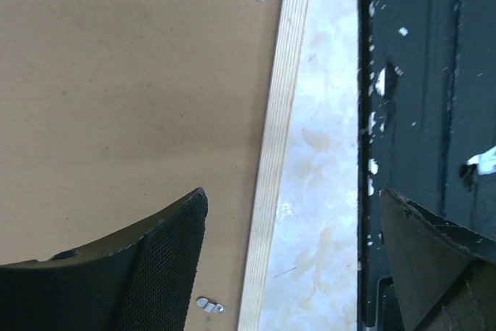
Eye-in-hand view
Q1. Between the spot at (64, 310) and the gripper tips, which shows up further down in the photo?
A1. the spot at (64, 310)

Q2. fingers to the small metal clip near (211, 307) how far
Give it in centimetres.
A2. 14.2

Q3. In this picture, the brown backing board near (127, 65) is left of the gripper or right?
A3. left

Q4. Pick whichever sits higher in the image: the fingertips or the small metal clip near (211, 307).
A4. the fingertips

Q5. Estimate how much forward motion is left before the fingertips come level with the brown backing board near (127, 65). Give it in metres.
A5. 0.074

